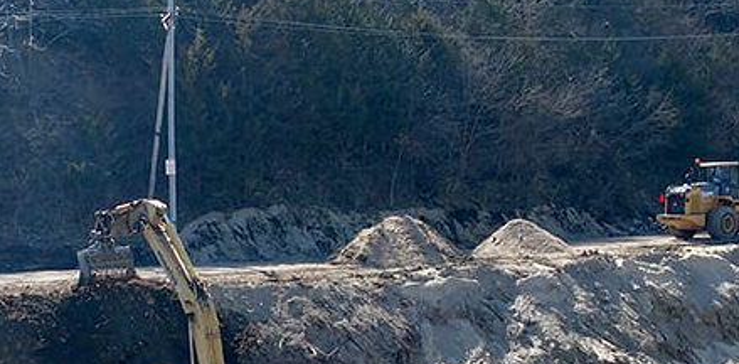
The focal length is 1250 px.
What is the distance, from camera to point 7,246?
107 ft

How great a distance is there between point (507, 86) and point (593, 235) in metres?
5.67

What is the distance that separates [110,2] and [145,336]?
18534 millimetres

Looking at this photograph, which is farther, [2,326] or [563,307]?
[563,307]

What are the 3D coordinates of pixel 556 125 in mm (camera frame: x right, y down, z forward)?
(6335, -1900, 42823)

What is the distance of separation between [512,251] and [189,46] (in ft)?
41.4

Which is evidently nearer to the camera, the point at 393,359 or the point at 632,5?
the point at 393,359

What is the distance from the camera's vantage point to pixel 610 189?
43884 millimetres

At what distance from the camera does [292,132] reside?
37988 millimetres

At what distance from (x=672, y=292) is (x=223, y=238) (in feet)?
38.8

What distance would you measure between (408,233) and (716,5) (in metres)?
29.4

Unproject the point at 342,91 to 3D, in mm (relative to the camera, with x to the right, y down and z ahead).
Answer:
(-834, -2739, 38313)

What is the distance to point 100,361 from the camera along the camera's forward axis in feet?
69.0

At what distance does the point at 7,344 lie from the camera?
20.6 metres

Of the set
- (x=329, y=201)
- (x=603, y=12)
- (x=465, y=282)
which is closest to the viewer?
(x=465, y=282)

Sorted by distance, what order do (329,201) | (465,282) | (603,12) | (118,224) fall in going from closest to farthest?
(118,224) < (465,282) < (329,201) < (603,12)

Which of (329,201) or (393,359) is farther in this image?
(329,201)

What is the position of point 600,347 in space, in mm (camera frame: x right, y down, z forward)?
(4723, 3406, 25661)

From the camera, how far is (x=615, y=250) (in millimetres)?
30552

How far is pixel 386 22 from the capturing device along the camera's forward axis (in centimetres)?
4018

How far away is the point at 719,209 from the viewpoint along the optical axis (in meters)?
34.0

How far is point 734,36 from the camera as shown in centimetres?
5223

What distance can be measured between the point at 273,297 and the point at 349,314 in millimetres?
1489
